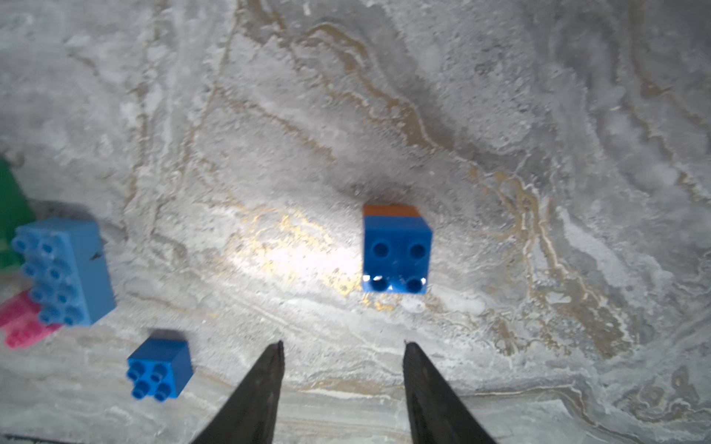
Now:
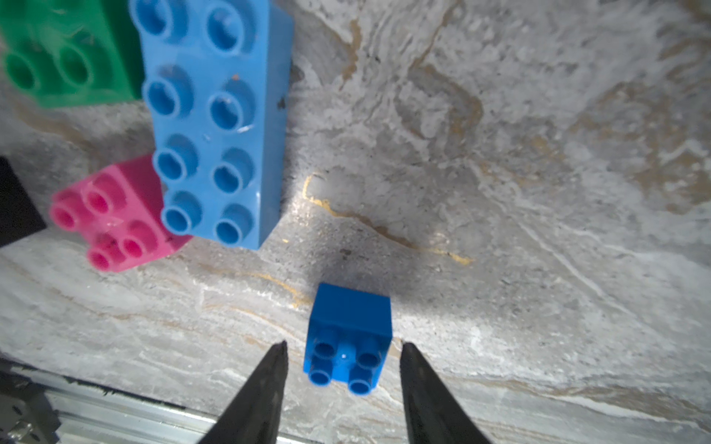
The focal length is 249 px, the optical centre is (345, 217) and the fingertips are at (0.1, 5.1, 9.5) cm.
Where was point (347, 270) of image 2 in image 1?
[160, 328]
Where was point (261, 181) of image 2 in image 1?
[83, 293]
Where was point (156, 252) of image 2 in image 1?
[41, 334]
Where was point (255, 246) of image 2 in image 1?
[91, 324]
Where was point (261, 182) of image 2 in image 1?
[84, 294]
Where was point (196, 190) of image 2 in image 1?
[52, 303]
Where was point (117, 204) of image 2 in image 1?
[19, 314]
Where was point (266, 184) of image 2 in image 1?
[87, 294]
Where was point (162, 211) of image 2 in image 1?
[37, 314]
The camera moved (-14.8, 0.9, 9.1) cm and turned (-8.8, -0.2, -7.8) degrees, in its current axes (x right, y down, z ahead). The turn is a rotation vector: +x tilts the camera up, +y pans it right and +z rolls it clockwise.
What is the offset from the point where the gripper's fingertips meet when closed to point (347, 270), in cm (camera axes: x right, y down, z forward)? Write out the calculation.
Same point in image 1: (160, 328)
Lens distortion: small
With the camera's turn undone = (160, 328) rotated by (8.8, 0.2, 7.8) degrees = (160, 260)
Parallax in x = 160 − 347 = -187 px
Pixels from centre = 160 − 345 = -185 px
Depth = (focal length × move right − pixels from centre × move ahead) / parallax = (249 × (-14.8) − (-185) × 9.1) / (-187) = (-3685.2 − (-1683.5)) / (-187) = -2001.7 / (-187) = 10.7 cm
Right of the camera ≈ 0.1 cm
Down from the camera ≈ 2.1 cm
Offset = (right, down, depth) − fingertips = (0.1, 2.1, 10.7) − (0.1, 5.1, 9.5) = (0.0, -3.0, 1.2) cm
Is that point where the fingertips would close? no
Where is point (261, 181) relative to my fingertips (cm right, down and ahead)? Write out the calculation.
Same point in image 1: (83, 293)
Lens distortion: small
With the camera's turn undone = (83, 293) rotated by (8.8, 0.2, 7.8) degrees = (86, 218)
Parallax in x = 86 − 261 = -175 px
Pixels from centre = 86 − 345 = -259 px
Depth = (focal length × move right − pixels from centre × move ahead) / parallax = (249 × (-14.8) − (-259) × 9.1) / (-175) = (-3685.2 − (-2356.9)) / (-175) = -1328.3 / (-175) = 7.6 cm
Right of the camera = (x − centre x) × depth / focal length = (261 − 345) × 7.6 / 249 = -2.6 cm
Down from the camera = (y − centre y) × depth / focal length = (181 − 217) × 7.6 / 249 = -1.1 cm
Offset = (right, down, depth) − fingertips = (-2.6, -1.1, 7.6) − (0.1, 5.1, 9.5) = (-2.7, -6.2, -1.9) cm
Is that point where the fingertips would close? no
